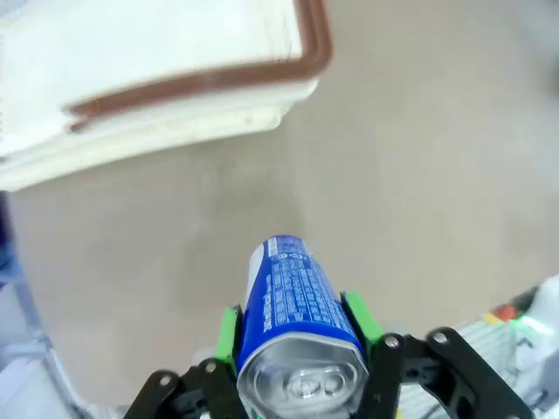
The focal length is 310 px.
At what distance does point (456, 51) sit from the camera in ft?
1.25

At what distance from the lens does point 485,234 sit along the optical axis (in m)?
0.44

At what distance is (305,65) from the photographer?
0.569ft

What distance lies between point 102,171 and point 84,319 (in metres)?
0.21

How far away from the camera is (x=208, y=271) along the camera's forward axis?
1.273ft

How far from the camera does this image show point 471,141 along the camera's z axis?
411 millimetres

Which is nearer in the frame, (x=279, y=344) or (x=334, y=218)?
(x=279, y=344)

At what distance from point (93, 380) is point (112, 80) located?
1.406ft

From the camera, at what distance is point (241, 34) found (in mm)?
331

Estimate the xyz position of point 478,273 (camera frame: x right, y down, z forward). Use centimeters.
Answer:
(31.9, 7.8, 45.3)

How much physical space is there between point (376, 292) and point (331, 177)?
0.575ft

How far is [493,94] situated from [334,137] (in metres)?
0.29

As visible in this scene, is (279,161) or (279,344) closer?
(279,344)

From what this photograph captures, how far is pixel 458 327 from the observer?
1.536 ft

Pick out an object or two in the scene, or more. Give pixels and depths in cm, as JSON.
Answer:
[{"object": "blue can", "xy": [292, 305], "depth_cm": 11.4}]

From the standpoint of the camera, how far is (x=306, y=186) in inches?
15.27

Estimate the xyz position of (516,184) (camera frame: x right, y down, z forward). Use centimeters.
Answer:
(39.6, -7.2, 43.7)

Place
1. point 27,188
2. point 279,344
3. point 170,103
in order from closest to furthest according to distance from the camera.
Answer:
point 279,344
point 170,103
point 27,188
